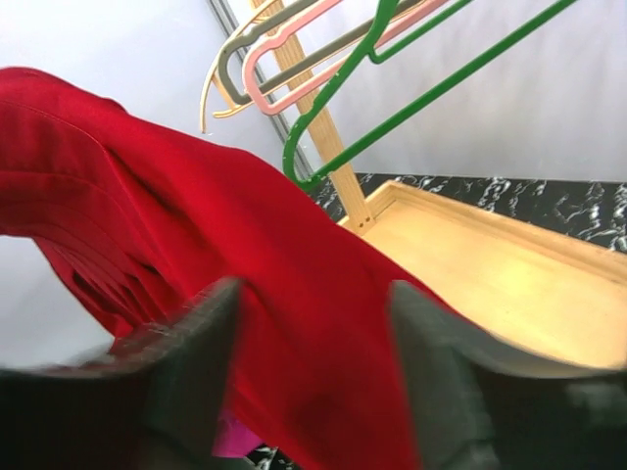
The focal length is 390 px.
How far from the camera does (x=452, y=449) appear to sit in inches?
3.40

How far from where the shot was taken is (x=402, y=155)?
3.018 ft

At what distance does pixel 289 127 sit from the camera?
1067mm

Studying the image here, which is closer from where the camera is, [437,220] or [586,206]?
[586,206]

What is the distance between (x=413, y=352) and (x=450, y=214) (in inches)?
27.13

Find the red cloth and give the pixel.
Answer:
(295, 295)

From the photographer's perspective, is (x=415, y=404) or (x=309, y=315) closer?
(x=415, y=404)

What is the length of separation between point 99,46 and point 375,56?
2.076 feet

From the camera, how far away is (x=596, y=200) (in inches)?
26.34

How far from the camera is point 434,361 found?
0.10 metres

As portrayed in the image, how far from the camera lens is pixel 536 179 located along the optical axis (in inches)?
30.02

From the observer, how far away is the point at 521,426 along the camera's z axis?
5.7 centimetres

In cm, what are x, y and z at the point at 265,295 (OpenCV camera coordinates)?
(-1.9, 2.1, 14.2)

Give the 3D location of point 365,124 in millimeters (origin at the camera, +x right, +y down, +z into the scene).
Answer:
(115, -271, 907)

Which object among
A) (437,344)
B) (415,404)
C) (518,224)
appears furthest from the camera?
(518,224)

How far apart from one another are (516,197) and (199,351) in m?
0.78

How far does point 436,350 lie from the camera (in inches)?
3.78

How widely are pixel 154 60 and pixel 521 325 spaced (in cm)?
85.5
